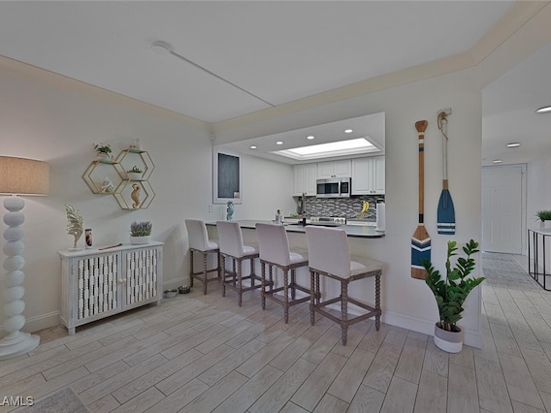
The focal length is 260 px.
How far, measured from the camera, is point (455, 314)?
6.68 ft

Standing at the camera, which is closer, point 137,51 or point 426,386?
point 426,386

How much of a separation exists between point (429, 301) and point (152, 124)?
12.3 ft

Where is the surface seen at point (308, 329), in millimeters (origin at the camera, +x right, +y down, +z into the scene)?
(325, 1186, 2507)

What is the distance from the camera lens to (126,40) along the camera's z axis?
200 centimetres

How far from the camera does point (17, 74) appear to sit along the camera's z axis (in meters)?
2.37

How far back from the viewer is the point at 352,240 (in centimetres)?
281

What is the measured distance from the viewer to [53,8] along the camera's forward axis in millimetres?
1673

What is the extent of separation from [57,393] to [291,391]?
4.92 ft

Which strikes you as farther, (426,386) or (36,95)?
(36,95)

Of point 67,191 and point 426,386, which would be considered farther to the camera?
point 67,191

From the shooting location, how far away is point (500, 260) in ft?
17.3

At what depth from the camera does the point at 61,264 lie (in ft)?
8.50

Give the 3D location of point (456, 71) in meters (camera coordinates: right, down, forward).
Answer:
(1.53, -1.15, 2.19)

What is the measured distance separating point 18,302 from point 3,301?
0.26m

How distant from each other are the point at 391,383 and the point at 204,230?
8.41 feet

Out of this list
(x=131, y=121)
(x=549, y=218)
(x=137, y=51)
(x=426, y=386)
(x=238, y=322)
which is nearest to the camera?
(x=426, y=386)

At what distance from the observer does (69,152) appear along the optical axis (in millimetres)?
2709

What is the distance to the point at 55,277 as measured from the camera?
2.62 meters

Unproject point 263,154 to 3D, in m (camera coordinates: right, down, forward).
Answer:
(-0.22, -0.93, 4.68)

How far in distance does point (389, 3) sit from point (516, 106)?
1.73 metres

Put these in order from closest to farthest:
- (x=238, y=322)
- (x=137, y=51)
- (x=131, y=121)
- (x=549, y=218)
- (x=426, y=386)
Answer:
(x=426, y=386) → (x=137, y=51) → (x=238, y=322) → (x=131, y=121) → (x=549, y=218)

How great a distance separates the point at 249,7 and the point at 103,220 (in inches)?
104
